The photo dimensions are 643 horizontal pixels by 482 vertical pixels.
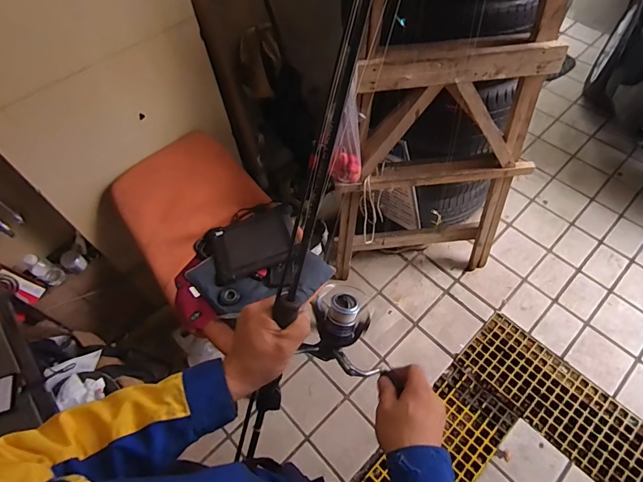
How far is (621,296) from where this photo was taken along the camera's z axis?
1.681 m

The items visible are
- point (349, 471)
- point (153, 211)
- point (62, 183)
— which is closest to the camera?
point (62, 183)

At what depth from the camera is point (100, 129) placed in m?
1.132

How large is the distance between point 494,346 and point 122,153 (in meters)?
1.544

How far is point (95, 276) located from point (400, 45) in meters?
1.303

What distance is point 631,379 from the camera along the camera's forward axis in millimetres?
1504

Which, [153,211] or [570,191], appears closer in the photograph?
[153,211]

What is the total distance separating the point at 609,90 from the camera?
80.47 inches

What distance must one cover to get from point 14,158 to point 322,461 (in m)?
1.353

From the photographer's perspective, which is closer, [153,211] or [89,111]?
[89,111]

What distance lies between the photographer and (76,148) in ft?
3.712

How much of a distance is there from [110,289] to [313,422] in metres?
0.956

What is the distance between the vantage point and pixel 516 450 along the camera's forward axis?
4.627ft

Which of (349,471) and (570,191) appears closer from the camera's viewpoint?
(349,471)

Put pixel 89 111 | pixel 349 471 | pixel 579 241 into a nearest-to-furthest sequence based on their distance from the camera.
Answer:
pixel 89 111 < pixel 349 471 < pixel 579 241

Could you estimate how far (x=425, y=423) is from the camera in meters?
0.465

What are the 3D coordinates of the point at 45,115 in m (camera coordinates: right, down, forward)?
(-0.703, -0.320, 1.018)

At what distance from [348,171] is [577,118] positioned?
1852 mm

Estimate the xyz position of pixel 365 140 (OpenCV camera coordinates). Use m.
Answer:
(0.143, -0.321, 1.264)

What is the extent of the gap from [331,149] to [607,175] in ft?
5.592

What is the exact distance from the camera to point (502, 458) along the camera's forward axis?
1397 mm

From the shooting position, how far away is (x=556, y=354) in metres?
1.566

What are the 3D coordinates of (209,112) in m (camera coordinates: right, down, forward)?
(-0.359, -0.416, 1.279)
